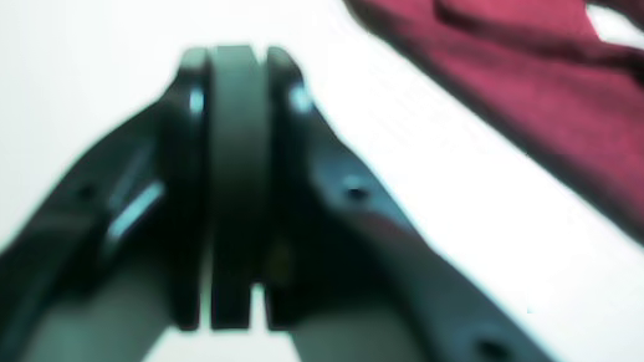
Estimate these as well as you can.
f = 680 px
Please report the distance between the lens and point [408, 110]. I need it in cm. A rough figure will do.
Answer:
Approximately 28 cm
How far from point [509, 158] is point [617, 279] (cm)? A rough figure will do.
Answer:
Approximately 6 cm
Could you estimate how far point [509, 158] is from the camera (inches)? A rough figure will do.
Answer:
Approximately 11 in
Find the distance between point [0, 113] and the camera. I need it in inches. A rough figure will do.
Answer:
Approximately 11 in
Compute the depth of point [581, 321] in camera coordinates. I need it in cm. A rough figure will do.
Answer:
Approximately 24 cm
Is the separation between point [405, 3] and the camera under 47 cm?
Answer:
Yep
